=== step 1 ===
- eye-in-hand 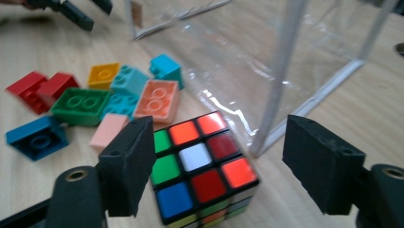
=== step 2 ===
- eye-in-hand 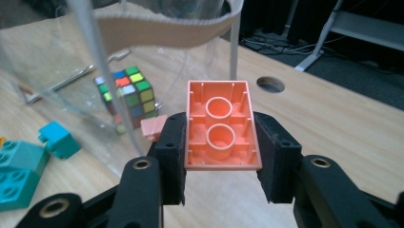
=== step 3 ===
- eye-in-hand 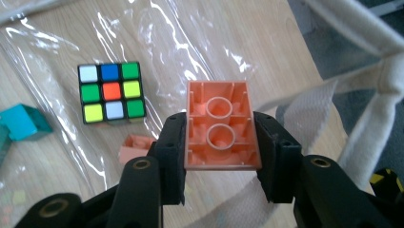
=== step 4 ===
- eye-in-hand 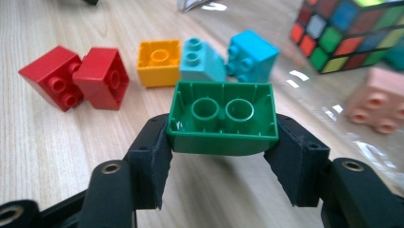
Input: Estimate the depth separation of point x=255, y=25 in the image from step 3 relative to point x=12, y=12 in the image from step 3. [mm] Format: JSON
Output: {"value_mm": 85}
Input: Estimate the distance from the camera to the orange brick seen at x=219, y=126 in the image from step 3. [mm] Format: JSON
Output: {"value_mm": 92}
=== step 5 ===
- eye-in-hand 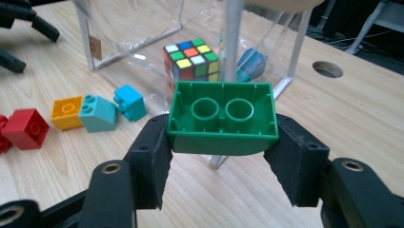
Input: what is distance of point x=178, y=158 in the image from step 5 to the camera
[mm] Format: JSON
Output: {"value_mm": 222}
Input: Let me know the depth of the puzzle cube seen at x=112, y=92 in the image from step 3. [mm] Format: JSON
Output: {"value_mm": 191}
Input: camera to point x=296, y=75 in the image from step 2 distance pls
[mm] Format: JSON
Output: {"value_mm": 391}
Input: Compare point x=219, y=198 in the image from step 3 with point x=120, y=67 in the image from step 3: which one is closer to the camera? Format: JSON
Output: {"value": "point x=120, y=67 in the image from step 3"}
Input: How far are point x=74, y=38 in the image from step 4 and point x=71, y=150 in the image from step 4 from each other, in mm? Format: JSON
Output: {"value_mm": 125}
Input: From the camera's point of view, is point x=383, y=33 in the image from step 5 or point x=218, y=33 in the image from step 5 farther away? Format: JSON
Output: {"value": "point x=383, y=33 in the image from step 5"}
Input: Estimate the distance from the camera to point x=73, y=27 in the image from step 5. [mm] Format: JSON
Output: {"value_mm": 413}
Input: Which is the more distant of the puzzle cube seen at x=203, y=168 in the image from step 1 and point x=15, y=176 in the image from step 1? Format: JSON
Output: {"value": "point x=15, y=176 in the image from step 1"}
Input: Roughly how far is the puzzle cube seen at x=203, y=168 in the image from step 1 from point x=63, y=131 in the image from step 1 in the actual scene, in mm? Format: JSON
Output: {"value_mm": 157}
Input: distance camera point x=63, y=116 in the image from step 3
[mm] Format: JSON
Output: {"value_mm": 229}
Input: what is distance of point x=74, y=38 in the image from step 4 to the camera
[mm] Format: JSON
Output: {"value_mm": 201}
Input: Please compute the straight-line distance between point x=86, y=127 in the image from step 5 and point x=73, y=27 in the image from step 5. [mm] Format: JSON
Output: {"value_mm": 293}
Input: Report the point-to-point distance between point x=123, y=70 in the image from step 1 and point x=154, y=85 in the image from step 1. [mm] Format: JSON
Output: {"value_mm": 35}
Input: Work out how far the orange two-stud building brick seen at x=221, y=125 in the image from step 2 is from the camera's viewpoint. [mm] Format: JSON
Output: {"value_mm": 93}
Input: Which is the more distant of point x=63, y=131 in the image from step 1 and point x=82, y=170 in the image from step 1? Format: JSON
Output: {"value": "point x=63, y=131 in the image from step 1"}
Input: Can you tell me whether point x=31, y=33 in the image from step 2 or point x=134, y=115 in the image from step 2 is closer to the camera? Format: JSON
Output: {"value": "point x=134, y=115 in the image from step 2"}
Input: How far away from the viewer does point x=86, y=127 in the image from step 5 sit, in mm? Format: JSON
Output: {"value_mm": 231}
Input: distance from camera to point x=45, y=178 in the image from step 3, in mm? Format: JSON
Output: {"value_mm": 217}
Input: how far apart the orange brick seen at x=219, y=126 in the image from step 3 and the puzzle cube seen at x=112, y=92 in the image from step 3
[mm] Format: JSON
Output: {"value_mm": 136}
